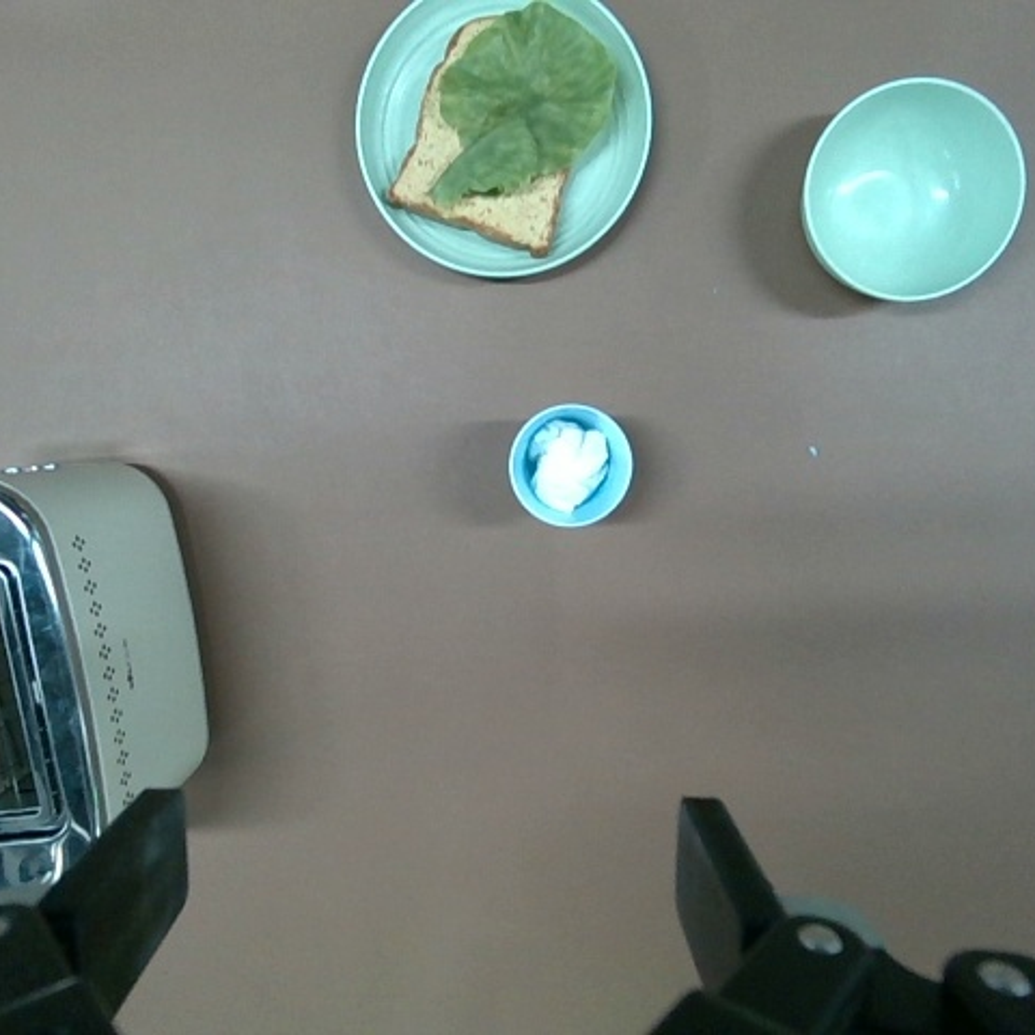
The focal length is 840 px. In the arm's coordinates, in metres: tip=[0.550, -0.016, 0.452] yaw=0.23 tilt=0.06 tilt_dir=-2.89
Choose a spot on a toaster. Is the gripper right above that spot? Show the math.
Toaster: at (35, 581)
Spot straight below the gripper: (512, 554)
Offset right in the picture ≈ -0.256 m
Offset up in the picture ≈ 0.011 m, ignoring height (the point only appears below the landing spot because of the viewpoint)
Picture right, in the arm's axes = (cos(yaw), sin(yaw)) = (cos(0.23), sin(0.23)) = (0.974, 0.228)
Picture up, in the arm's axes = (-sin(yaw), cos(yaw)) = (-0.228, 0.974)
Move = offset right × picture right + offset up × picture up = -0.256 × (0.974, 0.228) + 0.011 × (-0.228, 0.974) = (-0.252, -0.048) m
New position = tip + move = (0.550, -0.016) + (-0.252, -0.048) = (0.298, -0.064) m
Distance to move = √((-0.252)² + (-0.048)²) = 0.257 m
Lined up (within 0.02 m)? 0.257 ≥ 0.02, so no
